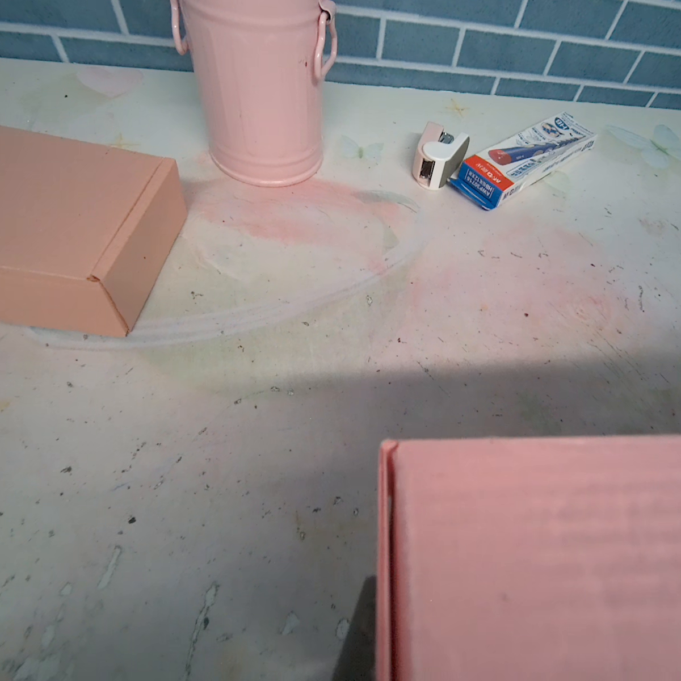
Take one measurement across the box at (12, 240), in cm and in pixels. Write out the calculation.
True size ~ 11.3 cm
Opposite edges: (1, 320), (29, 132)
Apparent size = sqrt((29 - 1)**2 + (320 - 132)**2) = 190 px
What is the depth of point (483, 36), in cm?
44.0
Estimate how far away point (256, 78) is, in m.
0.249
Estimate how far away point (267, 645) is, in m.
0.165
